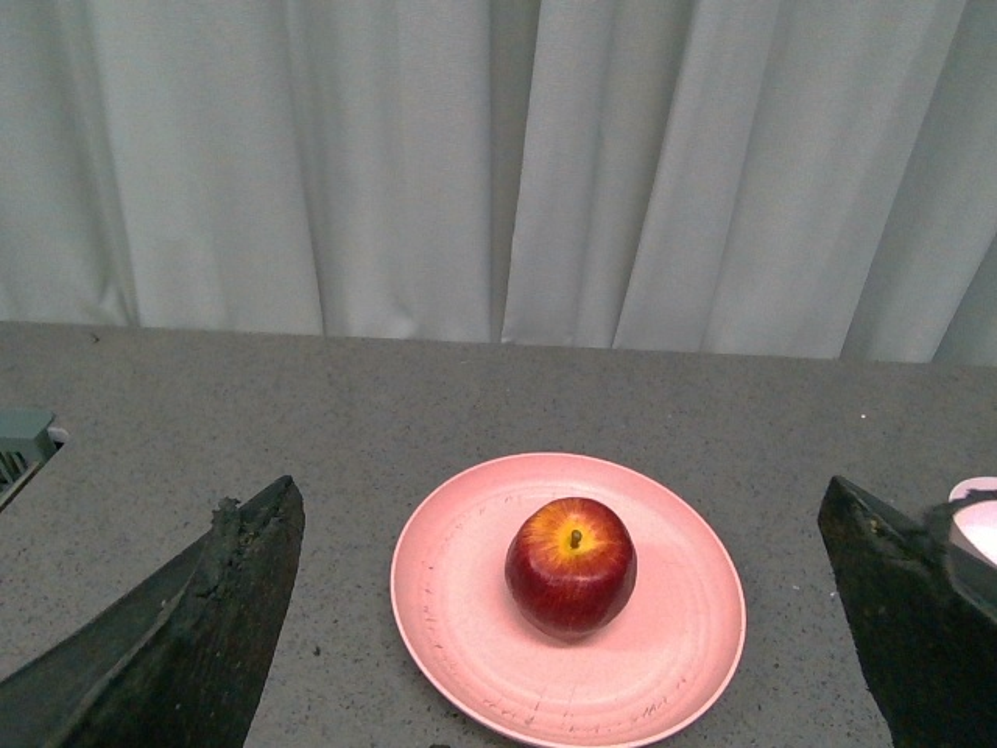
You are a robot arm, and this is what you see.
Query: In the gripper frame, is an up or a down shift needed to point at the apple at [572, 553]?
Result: Down
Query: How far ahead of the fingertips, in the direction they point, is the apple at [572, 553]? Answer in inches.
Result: 7.2 inches
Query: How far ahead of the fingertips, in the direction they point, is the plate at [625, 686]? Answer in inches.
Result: 5.9 inches
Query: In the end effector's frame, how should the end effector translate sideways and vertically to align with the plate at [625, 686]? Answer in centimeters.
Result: 6.6 centimeters to the right, then 27.2 centimeters down
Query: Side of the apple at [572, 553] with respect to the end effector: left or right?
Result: Right
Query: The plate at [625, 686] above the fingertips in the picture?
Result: No
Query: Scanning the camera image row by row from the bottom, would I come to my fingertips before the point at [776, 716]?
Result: No
